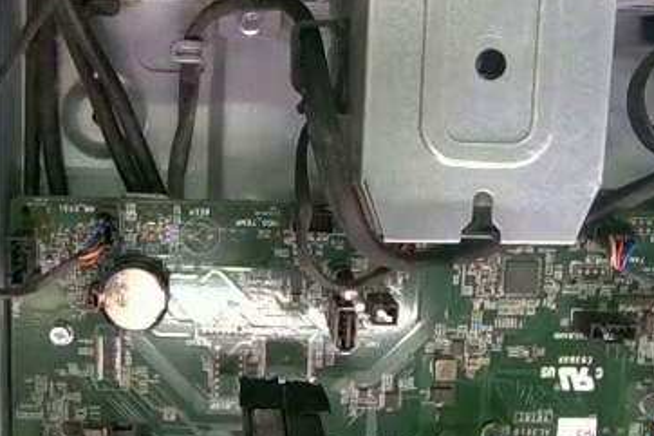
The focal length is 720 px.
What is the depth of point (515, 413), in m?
0.235
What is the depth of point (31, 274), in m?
0.226
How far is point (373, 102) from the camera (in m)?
0.140
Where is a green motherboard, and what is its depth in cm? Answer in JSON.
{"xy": [533, 351], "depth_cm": 23.3}
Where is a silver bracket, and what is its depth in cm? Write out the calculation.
Position in the image: (481, 46)
Endpoints: (353, 11), (613, 11)
Apparent span = 613 − 353 = 260 px
Physical span ≈ 5.1 cm
Depth = focal length × physical span ÷ apparent span = 720 × 5.1 ÷ 260 = 14.1 cm
